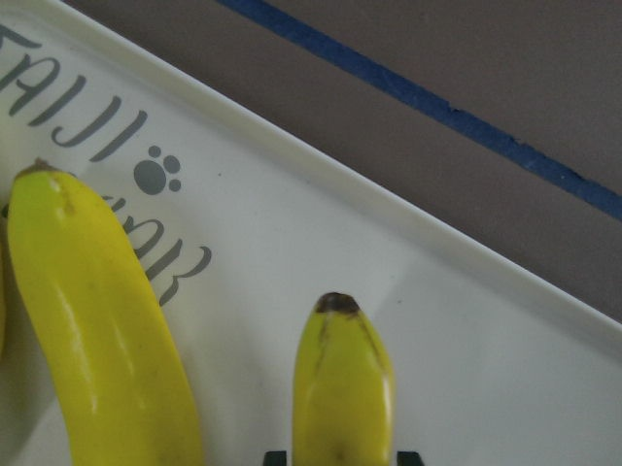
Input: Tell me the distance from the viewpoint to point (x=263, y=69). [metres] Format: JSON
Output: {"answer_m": 0.190}
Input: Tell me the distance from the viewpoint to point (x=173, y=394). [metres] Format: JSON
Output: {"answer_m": 0.156}
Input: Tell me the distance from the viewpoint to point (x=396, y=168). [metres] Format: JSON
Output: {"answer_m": 0.191}
